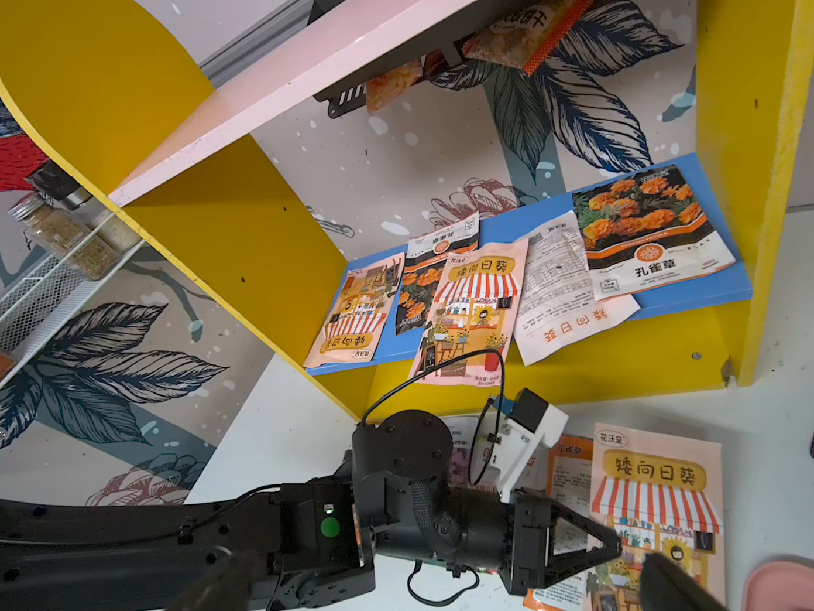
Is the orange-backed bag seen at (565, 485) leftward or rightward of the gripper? That's right.
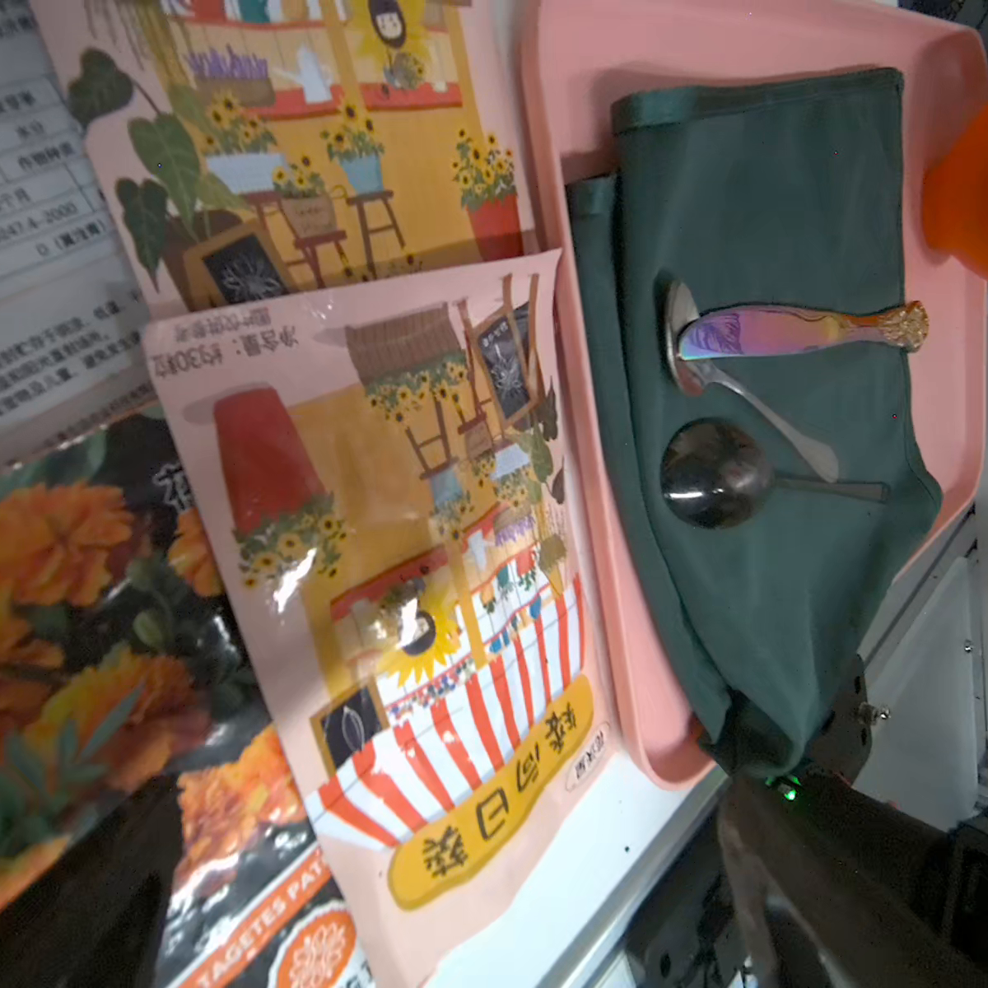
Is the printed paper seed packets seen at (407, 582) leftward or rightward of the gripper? That's left.
